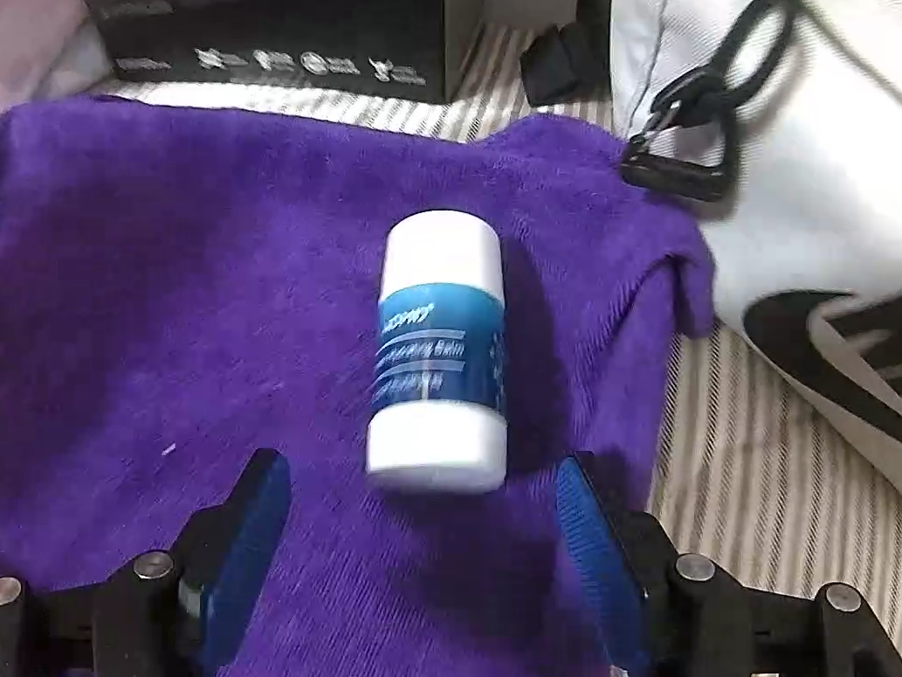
1. Which side of the image would the small white jar near (439, 364) move toward on its way to the purple towel near (162, 301), the left or the right?
left
2. Based on the image, is the small white jar near (439, 364) less than 8 centimeters across?
Yes.
